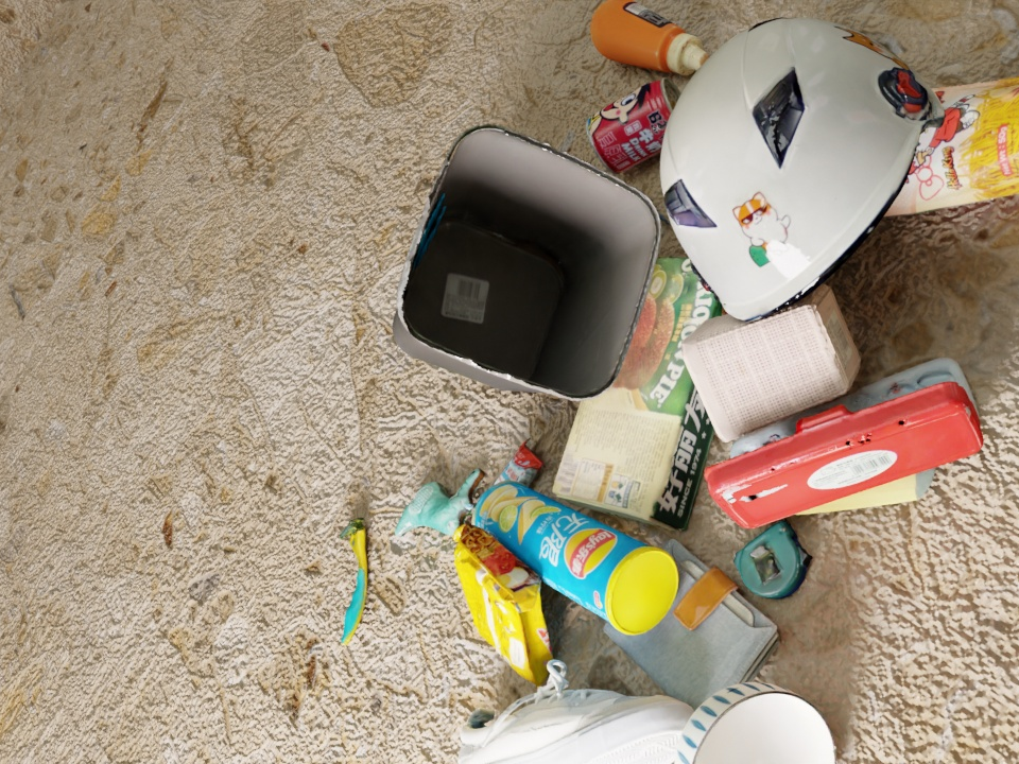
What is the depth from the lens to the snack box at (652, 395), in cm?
87.5
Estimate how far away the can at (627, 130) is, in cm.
99.8
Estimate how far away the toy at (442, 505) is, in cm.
98.3
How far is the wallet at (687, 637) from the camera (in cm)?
78.9
